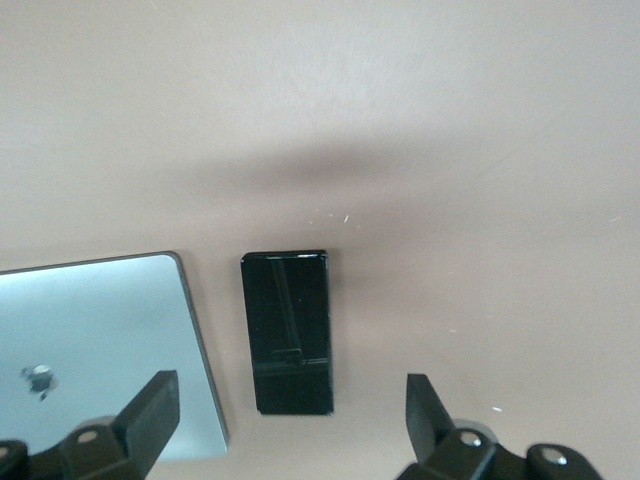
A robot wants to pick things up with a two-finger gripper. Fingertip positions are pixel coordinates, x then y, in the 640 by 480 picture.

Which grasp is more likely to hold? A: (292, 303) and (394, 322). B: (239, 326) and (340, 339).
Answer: B

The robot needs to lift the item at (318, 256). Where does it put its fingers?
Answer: [[240, 336], [341, 334]]

